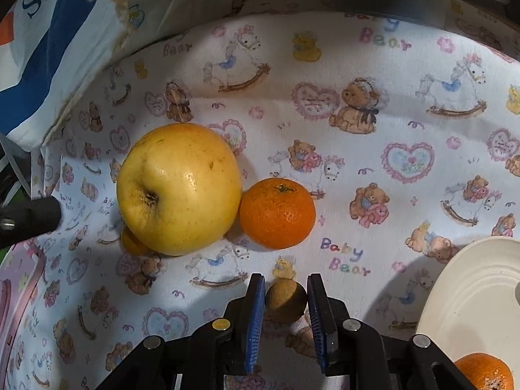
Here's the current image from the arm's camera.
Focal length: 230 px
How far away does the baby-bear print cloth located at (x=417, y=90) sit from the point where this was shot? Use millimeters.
99 mm or so.

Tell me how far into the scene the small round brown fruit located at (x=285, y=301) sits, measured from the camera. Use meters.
Approximately 0.114 m.

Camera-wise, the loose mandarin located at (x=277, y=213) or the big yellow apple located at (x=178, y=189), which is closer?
That would be the big yellow apple.

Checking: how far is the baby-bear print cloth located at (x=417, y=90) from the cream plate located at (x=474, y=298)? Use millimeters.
My estimate is 134 mm.

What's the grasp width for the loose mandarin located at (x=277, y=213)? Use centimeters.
It measures about 4.9 cm.

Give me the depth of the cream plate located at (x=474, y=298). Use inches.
Maybe 4.2 in.

